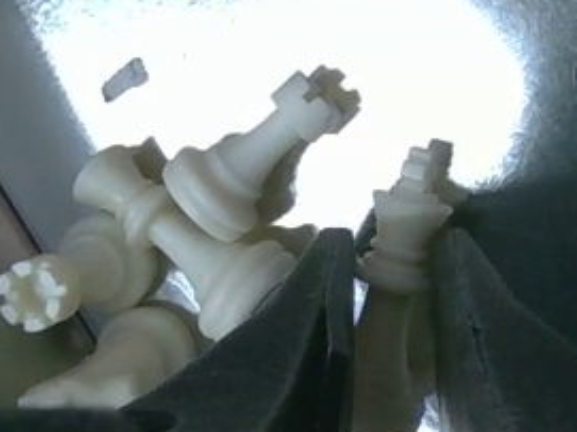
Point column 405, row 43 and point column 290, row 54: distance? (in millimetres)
20
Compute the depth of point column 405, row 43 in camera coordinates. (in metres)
0.148
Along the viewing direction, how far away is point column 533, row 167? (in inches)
5.7
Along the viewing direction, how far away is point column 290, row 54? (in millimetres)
155
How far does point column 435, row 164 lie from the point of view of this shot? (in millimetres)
149
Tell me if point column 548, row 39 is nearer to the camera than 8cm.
no
